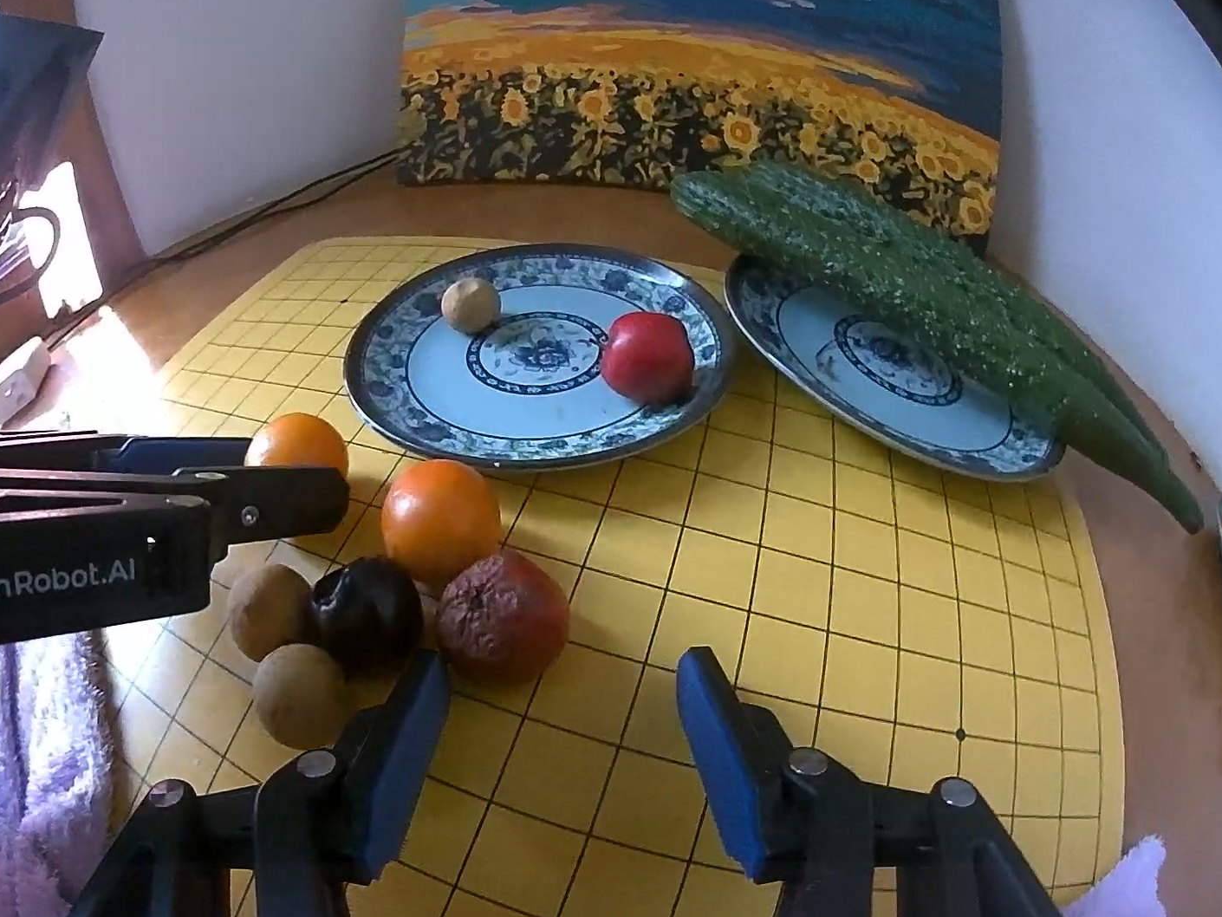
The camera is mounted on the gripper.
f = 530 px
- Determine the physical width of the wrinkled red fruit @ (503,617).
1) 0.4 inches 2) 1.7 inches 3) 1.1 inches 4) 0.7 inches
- 3
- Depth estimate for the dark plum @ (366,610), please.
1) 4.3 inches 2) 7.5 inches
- 1
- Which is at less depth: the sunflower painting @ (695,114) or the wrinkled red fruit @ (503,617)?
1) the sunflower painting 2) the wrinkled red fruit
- 2
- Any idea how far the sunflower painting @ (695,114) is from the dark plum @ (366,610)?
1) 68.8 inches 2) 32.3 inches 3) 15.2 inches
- 3
